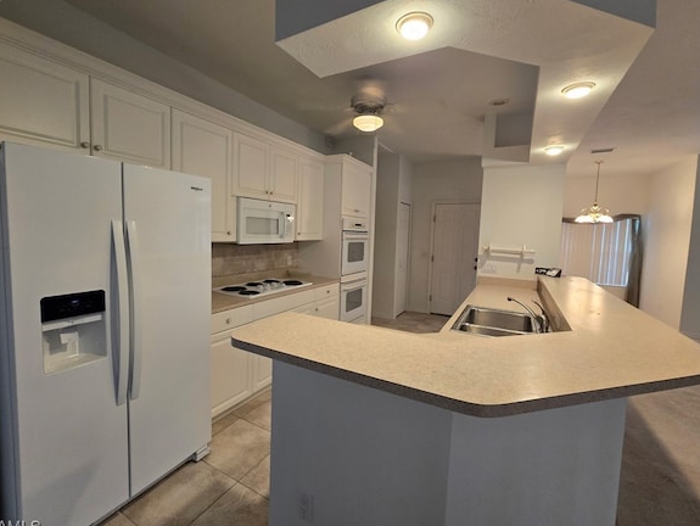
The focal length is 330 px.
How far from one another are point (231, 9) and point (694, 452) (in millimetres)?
4001

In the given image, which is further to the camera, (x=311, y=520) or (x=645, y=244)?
(x=645, y=244)

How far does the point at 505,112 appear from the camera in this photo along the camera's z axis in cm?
313

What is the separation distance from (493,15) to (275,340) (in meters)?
1.32

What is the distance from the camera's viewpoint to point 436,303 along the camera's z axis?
5.69m

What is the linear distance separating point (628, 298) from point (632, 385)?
21.7 feet

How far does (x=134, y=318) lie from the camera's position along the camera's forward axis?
1.52 m

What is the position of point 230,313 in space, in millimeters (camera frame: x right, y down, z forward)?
(-851, 355, 2285)

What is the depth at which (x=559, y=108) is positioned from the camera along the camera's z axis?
1.94 m

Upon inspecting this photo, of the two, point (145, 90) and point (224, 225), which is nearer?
point (145, 90)

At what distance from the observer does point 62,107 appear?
1546 millimetres

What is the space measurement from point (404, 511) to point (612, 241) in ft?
23.2

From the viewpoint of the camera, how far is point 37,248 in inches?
47.7

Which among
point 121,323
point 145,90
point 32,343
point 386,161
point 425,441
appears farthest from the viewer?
point 386,161

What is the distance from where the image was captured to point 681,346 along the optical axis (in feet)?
4.27

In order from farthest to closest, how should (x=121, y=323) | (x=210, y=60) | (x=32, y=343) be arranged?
(x=210, y=60) → (x=121, y=323) → (x=32, y=343)

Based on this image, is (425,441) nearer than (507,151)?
Yes

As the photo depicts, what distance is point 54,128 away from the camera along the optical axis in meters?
1.53

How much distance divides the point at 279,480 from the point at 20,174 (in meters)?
1.53

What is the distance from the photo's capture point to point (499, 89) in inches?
103

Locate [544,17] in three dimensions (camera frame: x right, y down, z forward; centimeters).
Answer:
(65, -82, 108)

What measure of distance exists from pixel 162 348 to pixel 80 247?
649 millimetres

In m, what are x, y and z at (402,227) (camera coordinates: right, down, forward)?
(0.86, -0.60, 5.41)
